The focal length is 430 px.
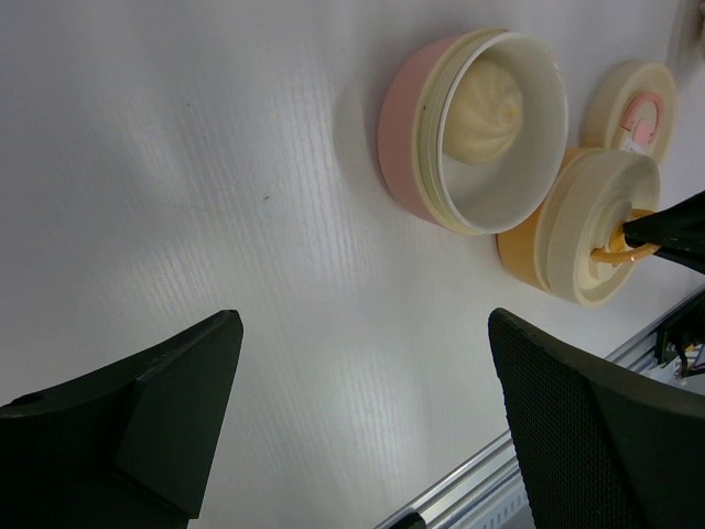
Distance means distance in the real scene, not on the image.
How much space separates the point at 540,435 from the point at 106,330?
0.647ft

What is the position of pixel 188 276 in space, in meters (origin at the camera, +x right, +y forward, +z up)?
(-0.088, 0.222, -0.006)

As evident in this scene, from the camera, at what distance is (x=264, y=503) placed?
293 millimetres

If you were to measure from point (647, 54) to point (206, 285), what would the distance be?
422mm

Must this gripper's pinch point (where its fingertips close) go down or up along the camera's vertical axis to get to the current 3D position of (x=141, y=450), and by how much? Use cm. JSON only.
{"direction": "down", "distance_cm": 1.8}

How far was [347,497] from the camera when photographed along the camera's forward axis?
1.101 ft

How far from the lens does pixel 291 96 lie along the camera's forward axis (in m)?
0.224

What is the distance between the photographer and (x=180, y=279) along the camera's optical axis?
0.220 metres

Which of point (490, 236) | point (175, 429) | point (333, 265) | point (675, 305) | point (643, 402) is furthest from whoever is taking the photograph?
point (675, 305)

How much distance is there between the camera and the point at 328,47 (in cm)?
22.7

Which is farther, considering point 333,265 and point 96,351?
point 333,265

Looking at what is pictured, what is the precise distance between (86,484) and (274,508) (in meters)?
0.265

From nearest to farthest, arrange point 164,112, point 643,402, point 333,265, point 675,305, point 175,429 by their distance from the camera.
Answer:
point 643,402 → point 175,429 → point 164,112 → point 333,265 → point 675,305

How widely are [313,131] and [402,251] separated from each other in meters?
0.103

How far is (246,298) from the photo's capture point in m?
0.243

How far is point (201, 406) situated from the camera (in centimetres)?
11.5

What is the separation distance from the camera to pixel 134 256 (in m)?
0.206

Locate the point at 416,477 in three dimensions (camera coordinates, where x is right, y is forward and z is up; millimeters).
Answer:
(52, 377, -187)

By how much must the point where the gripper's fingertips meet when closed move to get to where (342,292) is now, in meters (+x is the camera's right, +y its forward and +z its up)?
(-0.011, 0.128, 0.002)

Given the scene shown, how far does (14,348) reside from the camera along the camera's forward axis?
0.190 m

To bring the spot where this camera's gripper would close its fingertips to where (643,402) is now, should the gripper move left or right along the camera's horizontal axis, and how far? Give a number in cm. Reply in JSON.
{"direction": "right", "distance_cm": 4.6}

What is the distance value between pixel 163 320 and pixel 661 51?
47.2 centimetres

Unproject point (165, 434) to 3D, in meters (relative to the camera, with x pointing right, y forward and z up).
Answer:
(-0.043, 0.096, -0.038)

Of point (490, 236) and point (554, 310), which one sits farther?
point (554, 310)

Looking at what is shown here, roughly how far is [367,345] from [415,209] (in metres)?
0.103

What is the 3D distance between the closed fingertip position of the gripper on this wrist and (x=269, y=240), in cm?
10.9
